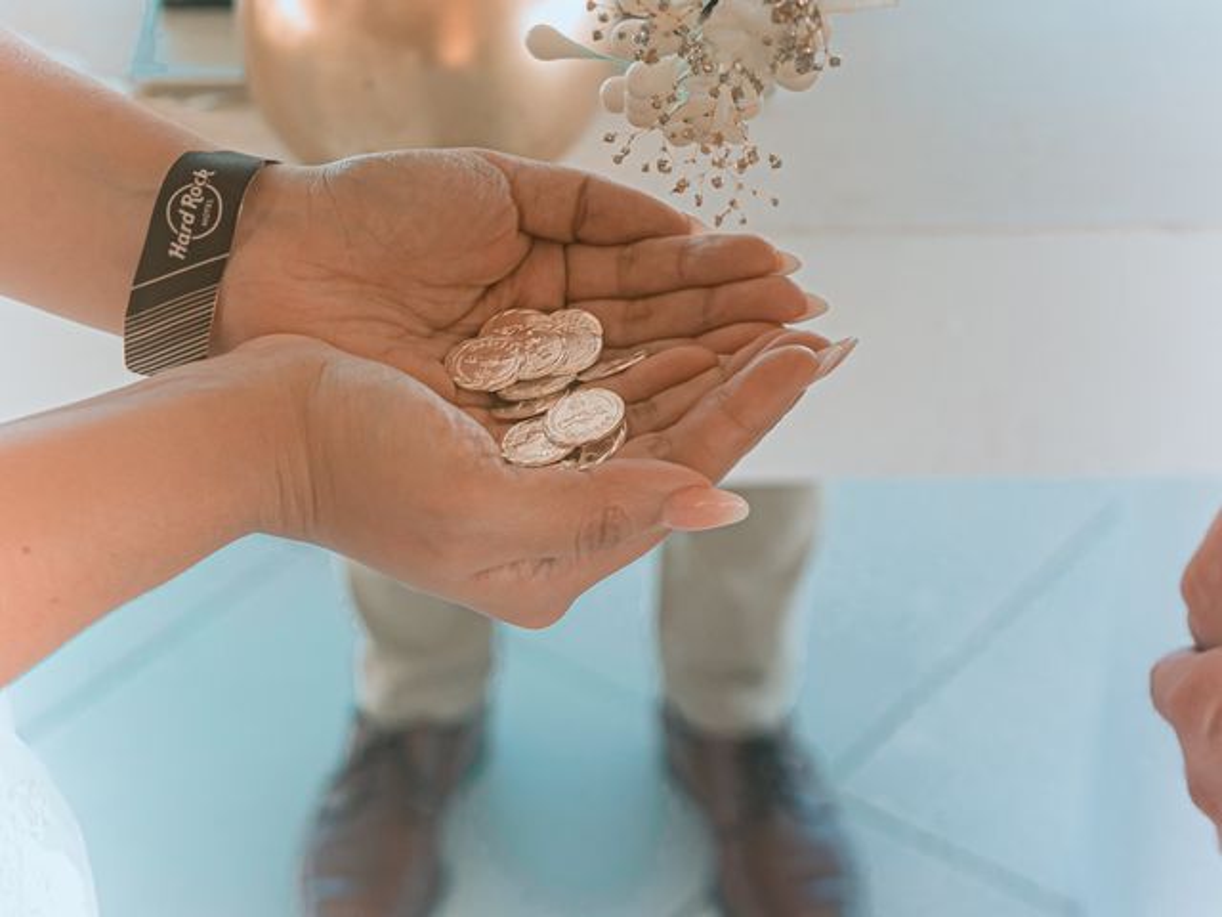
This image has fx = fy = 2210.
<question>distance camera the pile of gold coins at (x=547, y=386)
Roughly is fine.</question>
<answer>59 centimetres</answer>
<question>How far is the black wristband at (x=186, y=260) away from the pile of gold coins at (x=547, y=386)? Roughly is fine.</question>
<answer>11 centimetres</answer>
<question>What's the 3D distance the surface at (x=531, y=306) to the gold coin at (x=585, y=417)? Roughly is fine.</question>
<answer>5 centimetres</answer>
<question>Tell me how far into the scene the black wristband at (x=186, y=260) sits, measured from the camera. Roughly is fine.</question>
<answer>61 centimetres</answer>
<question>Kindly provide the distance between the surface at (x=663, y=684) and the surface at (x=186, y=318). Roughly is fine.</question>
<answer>35 centimetres</answer>
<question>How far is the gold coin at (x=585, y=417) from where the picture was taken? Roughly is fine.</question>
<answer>58 centimetres</answer>
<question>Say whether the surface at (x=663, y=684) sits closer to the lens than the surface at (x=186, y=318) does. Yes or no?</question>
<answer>no</answer>
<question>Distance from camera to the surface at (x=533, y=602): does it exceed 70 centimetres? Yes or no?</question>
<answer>no</answer>
